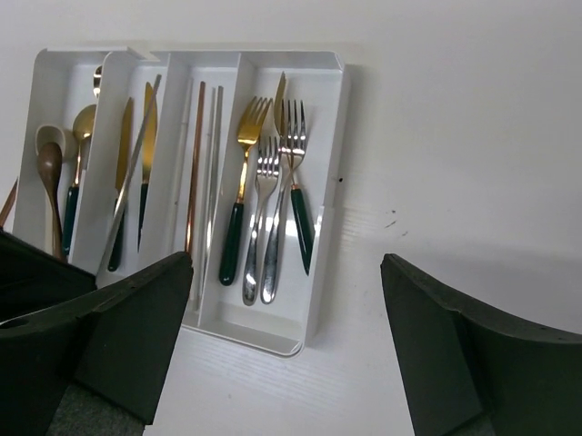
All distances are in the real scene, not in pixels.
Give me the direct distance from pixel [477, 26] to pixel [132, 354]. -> I get 34.6 centimetres.
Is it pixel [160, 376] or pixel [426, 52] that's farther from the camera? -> That would be pixel [426, 52].
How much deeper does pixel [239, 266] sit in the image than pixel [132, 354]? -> Around 25.7 centimetres, I think.
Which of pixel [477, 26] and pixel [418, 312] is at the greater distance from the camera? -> Farther: pixel [477, 26]
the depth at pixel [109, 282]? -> That's 40.4 centimetres.
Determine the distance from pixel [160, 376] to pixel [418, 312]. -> Roughly 8.6 centimetres in a straight line.
